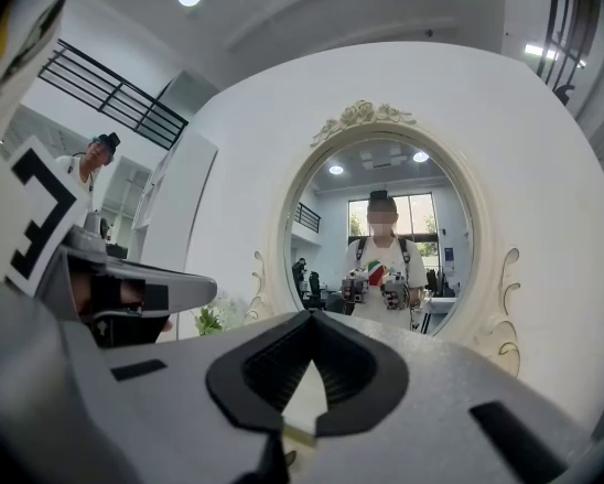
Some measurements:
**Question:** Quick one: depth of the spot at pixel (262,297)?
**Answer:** 44.2 centimetres

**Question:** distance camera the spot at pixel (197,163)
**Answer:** 91.8 centimetres

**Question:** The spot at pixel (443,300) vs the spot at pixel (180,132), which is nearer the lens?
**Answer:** the spot at pixel (443,300)

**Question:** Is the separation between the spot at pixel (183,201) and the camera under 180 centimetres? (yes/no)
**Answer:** yes

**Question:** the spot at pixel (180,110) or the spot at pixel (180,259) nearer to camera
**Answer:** the spot at pixel (180,259)

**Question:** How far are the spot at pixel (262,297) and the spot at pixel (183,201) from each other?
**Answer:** 81.9 centimetres

